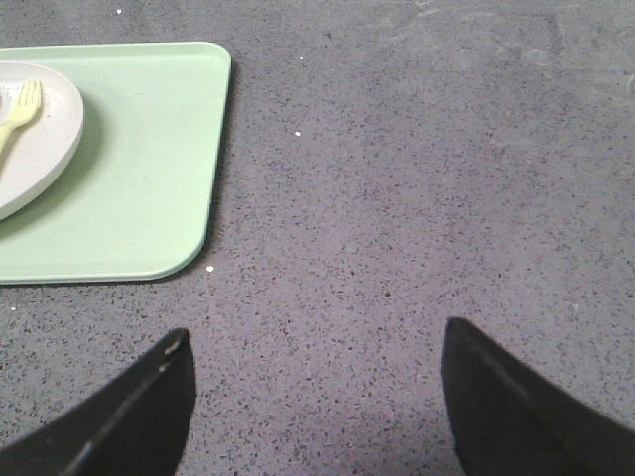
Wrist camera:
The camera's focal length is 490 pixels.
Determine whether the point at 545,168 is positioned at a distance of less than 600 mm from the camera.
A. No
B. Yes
B

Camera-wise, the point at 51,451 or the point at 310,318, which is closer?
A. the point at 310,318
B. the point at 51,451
B

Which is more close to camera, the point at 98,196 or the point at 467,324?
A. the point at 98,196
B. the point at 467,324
B

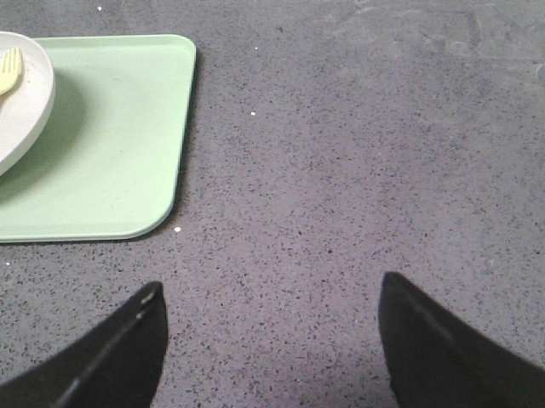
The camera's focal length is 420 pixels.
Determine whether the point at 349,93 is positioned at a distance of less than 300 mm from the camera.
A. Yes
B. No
B

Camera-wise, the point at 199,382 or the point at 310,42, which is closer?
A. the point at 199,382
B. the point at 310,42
A

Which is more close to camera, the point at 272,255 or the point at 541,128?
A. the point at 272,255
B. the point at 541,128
A

